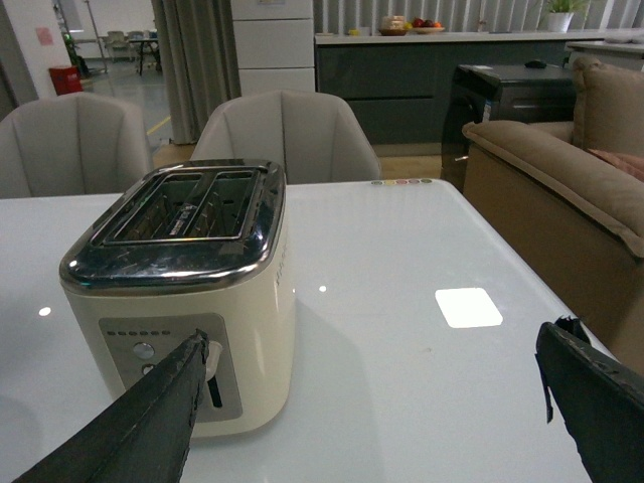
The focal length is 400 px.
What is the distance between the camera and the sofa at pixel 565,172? 1.172 m
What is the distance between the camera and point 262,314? 0.288 m
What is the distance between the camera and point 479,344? 0.460 m
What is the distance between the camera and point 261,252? 0.279 m
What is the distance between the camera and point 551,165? 1.232 m
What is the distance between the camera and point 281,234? 0.325 m
